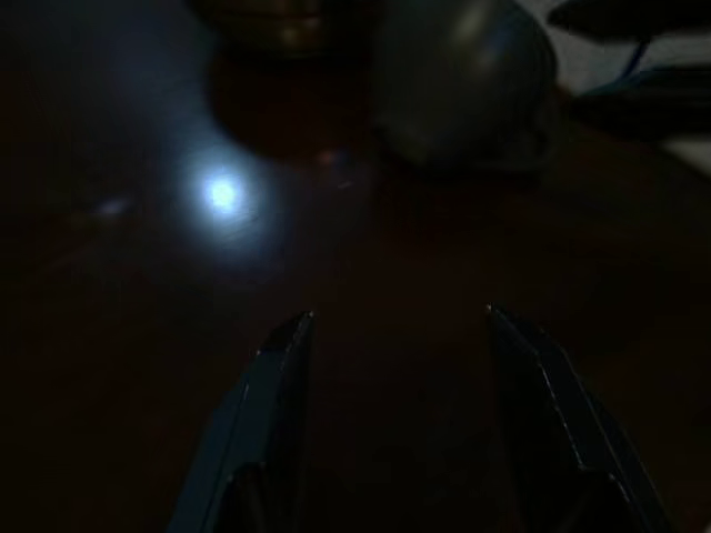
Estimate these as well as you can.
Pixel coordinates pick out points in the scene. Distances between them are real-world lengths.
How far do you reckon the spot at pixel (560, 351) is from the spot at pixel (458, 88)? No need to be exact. approximately 141 millimeters
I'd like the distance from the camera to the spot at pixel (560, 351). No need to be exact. approximately 87 millimeters
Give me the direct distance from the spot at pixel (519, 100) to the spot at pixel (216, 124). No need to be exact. approximately 172 millimeters
